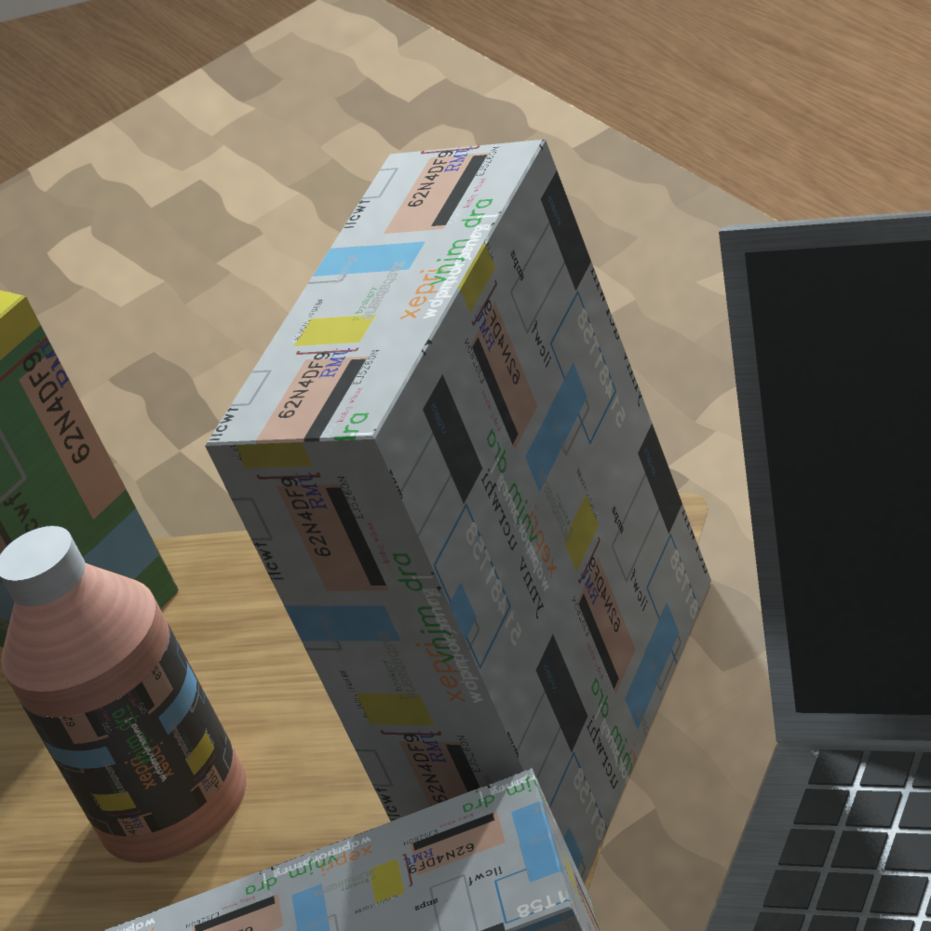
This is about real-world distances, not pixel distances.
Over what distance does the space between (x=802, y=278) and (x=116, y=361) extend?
0.523 m

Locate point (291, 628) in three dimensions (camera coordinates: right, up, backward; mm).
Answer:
(-73, -68, -1176)

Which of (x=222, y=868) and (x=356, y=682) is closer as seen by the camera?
(x=356, y=682)

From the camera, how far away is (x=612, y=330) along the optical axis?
1.033m

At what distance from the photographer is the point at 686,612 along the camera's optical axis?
3.559ft

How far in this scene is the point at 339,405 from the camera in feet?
2.948

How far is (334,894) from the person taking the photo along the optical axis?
939mm

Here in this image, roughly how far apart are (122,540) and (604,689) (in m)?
0.269

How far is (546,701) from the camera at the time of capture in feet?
3.205

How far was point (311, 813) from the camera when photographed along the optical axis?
3.542 feet

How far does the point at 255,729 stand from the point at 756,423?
0.267 m

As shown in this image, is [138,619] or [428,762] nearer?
[428,762]

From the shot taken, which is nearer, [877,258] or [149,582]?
[877,258]

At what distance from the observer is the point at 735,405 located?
1.195m

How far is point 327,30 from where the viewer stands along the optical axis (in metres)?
1.614

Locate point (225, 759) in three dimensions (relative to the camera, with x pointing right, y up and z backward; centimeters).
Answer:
(-9.3, -11.4, -109.1)

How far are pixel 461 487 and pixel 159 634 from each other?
17.9 centimetres

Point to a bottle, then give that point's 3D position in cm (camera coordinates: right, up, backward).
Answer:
(115,702), at (-13.0, -8.8, -104.3)
